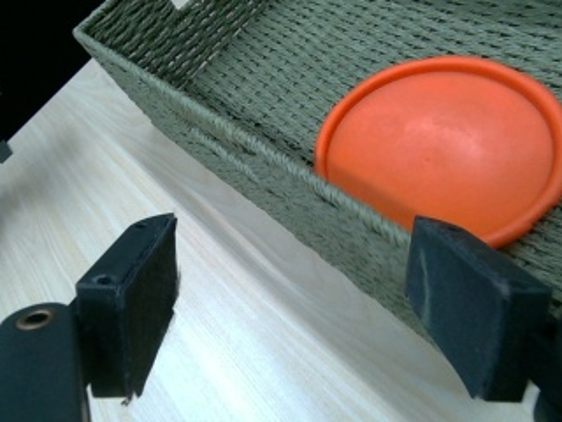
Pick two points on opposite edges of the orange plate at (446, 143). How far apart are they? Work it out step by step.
Actual size ≈ 14.3 cm
Edges: (357, 86), (554, 205)
Apparent size = √((554 - 357)² + (205 - 86)²) = 230 px
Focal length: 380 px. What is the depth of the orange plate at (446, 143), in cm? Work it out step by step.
Depth = focal length × actual size / apparent size = 380 × 14.3 / 230 = 23.6 cm
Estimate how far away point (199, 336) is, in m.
0.276
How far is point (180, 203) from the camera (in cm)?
34.6
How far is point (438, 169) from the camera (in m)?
0.239
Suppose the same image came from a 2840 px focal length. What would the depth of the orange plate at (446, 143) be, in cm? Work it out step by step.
Depth = focal length × actual size / apparent size = 2840 × 14.3 / 230 = 176.6 cm
